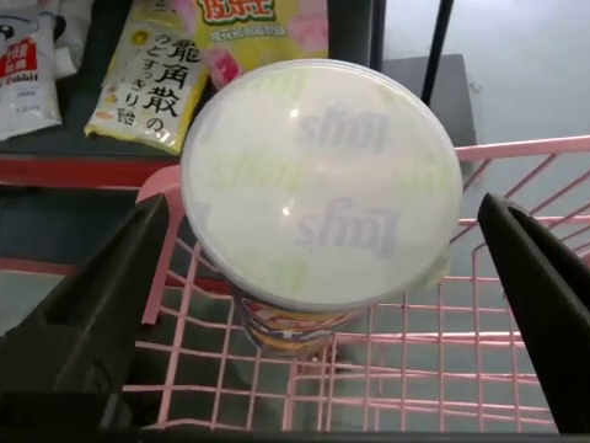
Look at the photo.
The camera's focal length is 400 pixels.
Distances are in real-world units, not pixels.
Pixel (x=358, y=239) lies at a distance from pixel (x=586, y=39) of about 130cm.
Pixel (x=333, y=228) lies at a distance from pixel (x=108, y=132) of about 46cm.
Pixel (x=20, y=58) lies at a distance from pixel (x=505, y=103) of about 103cm.
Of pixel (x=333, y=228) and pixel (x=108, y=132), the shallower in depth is pixel (x=333, y=228).
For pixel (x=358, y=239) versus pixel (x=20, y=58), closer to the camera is pixel (x=358, y=239).
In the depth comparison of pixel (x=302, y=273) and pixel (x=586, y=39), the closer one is pixel (x=302, y=273).
